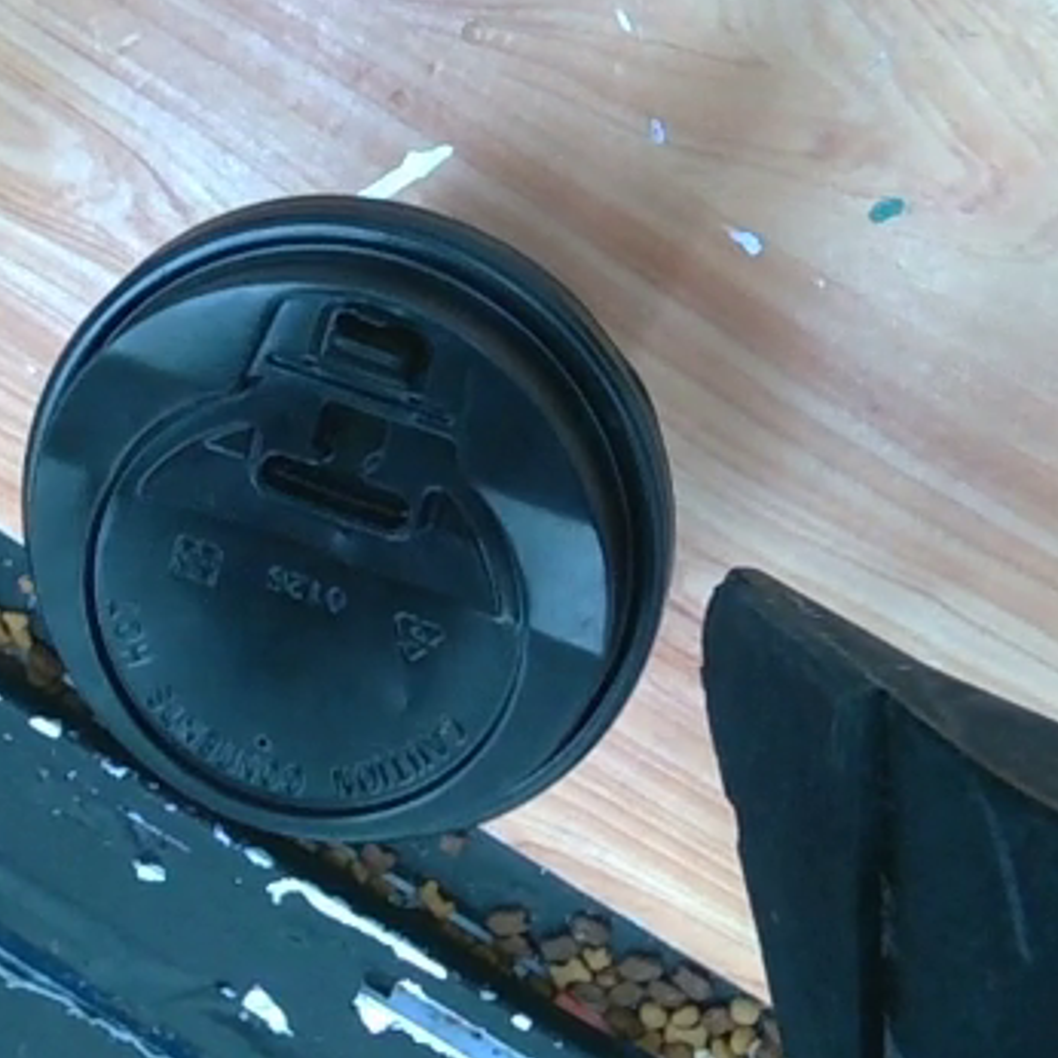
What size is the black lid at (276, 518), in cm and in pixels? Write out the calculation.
Actual span ≈ 8.5 cm
Opposite edges: (25, 518), (671, 518)
Span in pixels = 671 - 25 = 646 px
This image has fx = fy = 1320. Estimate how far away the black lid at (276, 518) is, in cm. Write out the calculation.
Distance from the camera = focal length * actual span / span in pixels = 1320 * 8.5 / 646 = 17.4 cm
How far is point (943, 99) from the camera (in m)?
0.23
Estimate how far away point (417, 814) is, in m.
0.17
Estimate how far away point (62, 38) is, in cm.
26.5
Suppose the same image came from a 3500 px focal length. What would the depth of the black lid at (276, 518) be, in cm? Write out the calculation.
Distance from the camera = focal length * actual span / span in pixels = 3500 * 8.5 / 646 = 46.1 cm
